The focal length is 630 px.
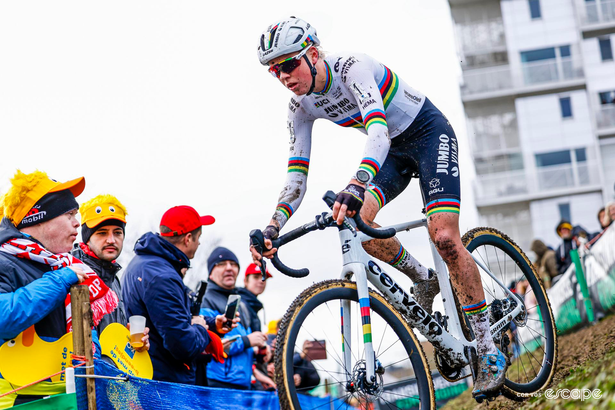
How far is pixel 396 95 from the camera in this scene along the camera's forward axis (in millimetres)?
4926

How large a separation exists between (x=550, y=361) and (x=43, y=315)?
13.8 feet

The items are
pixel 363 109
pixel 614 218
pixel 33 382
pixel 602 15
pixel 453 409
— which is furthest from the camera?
pixel 602 15

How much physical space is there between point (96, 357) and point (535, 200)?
4552 centimetres

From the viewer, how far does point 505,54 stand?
48.3 meters

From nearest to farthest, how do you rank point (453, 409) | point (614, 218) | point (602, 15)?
point (453, 409) → point (614, 218) → point (602, 15)

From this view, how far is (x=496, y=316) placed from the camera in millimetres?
5324

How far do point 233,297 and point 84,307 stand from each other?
2.40 m

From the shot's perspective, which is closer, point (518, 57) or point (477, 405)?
point (477, 405)

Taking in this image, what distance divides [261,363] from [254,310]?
0.83 meters

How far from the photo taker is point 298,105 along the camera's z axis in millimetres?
4922

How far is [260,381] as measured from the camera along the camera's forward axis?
7.14 m

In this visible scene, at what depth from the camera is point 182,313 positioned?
17.0 feet

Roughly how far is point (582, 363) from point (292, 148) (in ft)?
10.6

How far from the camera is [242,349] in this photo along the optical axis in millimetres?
6422

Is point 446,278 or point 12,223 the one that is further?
point 446,278

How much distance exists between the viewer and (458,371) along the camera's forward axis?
4898 millimetres

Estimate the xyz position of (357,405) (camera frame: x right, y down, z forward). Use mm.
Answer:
(344, 1376, 4305)

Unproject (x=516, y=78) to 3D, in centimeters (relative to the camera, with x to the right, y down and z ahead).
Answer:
(1567, -951, 4716)

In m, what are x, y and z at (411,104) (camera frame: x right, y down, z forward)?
(0.83, -0.80, 5.00)

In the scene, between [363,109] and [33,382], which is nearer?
[33,382]

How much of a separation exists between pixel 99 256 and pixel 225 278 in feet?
6.62

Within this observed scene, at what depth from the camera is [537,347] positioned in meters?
6.88
